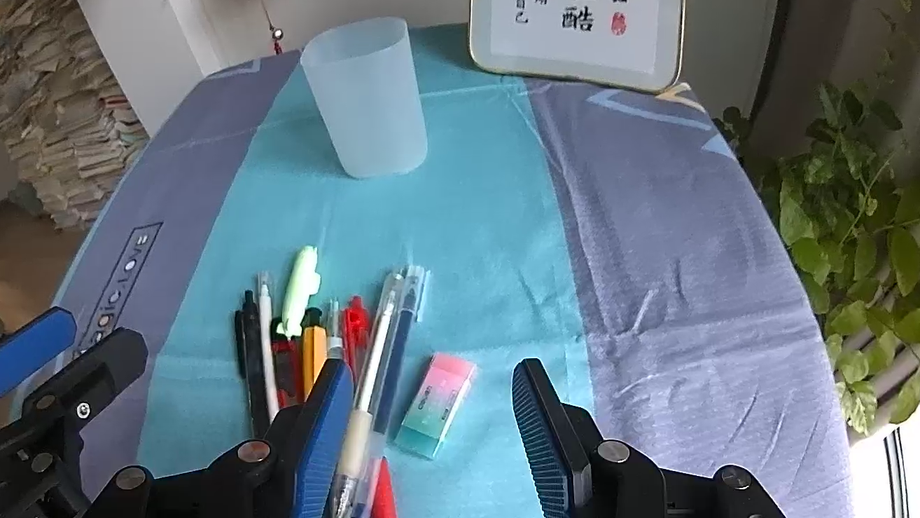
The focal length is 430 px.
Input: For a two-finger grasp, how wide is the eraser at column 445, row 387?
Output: 19 mm.
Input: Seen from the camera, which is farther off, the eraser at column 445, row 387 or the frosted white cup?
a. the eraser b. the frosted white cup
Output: b
